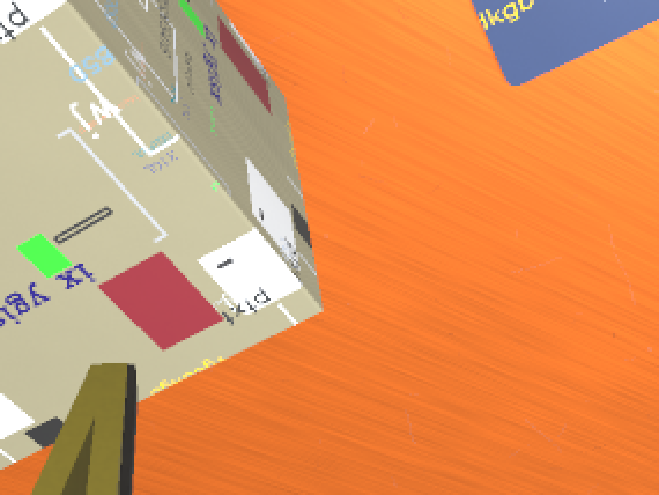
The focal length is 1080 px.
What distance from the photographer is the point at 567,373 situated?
0.371m

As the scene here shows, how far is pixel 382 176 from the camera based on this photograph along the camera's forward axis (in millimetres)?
308

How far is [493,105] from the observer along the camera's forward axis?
11.72 inches

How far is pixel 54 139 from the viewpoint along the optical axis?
0.188 m

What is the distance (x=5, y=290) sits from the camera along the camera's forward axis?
0.208m

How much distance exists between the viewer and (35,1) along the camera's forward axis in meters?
0.171
